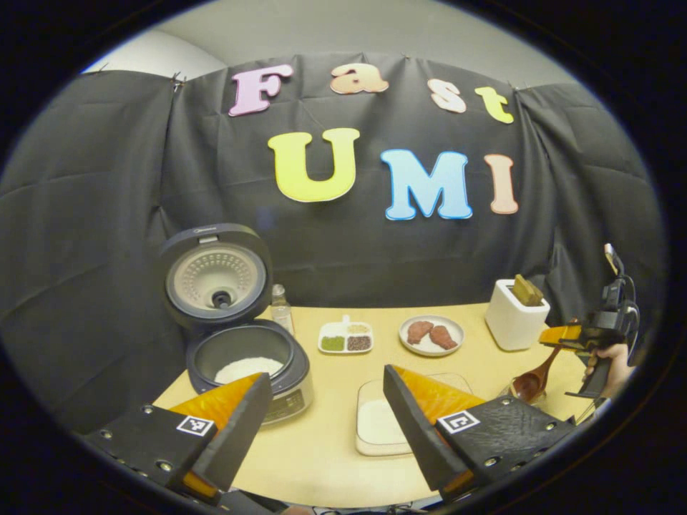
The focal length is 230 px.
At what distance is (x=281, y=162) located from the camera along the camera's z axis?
82.1 cm

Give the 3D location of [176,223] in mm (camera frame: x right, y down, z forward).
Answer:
(-745, -180, 816)

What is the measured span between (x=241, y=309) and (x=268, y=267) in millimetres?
143

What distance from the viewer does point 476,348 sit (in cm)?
58.0

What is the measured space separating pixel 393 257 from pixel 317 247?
0.32m

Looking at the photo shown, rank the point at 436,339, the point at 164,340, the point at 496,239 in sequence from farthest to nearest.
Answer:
the point at 496,239 > the point at 164,340 > the point at 436,339

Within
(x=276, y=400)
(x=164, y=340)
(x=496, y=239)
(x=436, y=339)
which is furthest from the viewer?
(x=496, y=239)

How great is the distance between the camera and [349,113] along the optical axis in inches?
30.14

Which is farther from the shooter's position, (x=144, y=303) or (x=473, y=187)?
(x=473, y=187)

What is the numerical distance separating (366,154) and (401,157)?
139 mm

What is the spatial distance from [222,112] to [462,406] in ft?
4.07

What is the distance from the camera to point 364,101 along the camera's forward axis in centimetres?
74.6

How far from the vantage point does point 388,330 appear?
74.0 centimetres

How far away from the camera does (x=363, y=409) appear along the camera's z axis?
38.2cm

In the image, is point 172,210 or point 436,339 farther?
point 172,210

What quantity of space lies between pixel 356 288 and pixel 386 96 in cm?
97.5

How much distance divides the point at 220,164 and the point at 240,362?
87.9 centimetres

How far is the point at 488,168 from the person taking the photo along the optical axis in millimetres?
812

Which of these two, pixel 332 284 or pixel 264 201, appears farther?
pixel 332 284

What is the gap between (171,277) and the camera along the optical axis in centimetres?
34.6

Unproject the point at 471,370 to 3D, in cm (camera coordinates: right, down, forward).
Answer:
(36.9, 35.2, 49.2)

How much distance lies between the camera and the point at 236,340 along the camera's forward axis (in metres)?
0.48

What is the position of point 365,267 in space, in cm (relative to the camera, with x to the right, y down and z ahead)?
(9.1, 4.5, 94.1)
